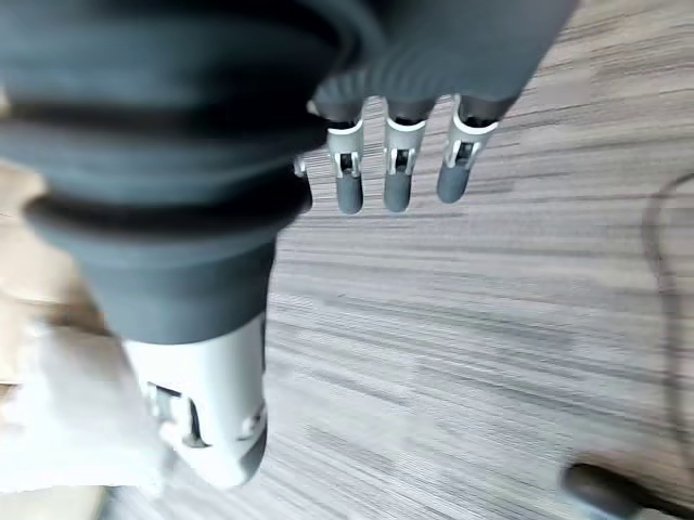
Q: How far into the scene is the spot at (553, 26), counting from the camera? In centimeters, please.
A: 7cm
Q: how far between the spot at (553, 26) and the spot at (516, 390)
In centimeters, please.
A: 58cm
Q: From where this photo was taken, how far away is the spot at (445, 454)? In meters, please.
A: 0.58m
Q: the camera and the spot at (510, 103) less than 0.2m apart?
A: yep
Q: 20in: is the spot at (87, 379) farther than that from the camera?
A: yep
